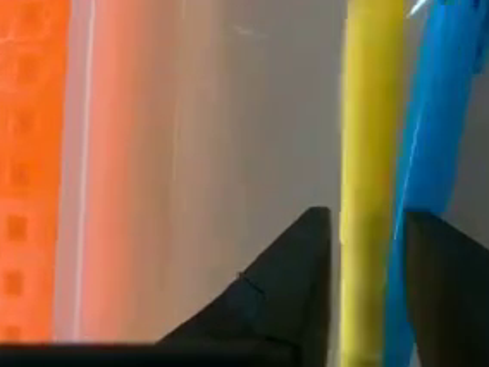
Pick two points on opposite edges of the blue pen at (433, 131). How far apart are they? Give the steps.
Physical size ≈ 1.4 cm
Edge pixels: (407, 125), (460, 138)
Size in the image = √((460 - 407)² + (138 - 125)²) = 55 px
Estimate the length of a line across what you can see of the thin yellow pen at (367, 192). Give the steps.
Physical size ≈ 1.4 cm
Edge pixels: (342, 192), (394, 194)
Size in the image = √((394 - 342)² + (194 - 192)²) = 52 px
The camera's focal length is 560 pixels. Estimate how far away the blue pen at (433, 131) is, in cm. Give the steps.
Distance from the camera = focal length · physical size / size in the image = 560 · 1.4 / 55 = 14.3 cm
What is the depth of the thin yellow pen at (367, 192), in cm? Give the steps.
Distance from the camera = focal length · physical size / size in the image = 560 · 1.4 / 52 = 15.1 cm
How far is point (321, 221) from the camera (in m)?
0.10
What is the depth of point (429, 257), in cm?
8.9
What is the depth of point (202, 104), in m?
0.17
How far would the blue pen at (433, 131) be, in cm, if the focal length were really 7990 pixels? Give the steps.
Distance from the camera = focal length · physical size / size in the image = 7990 · 1.4 / 55 = 203.4 cm
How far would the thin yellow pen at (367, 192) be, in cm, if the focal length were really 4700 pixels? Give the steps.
Distance from the camera = focal length · physical size / size in the image = 4700 · 1.4 / 52 = 126.5 cm
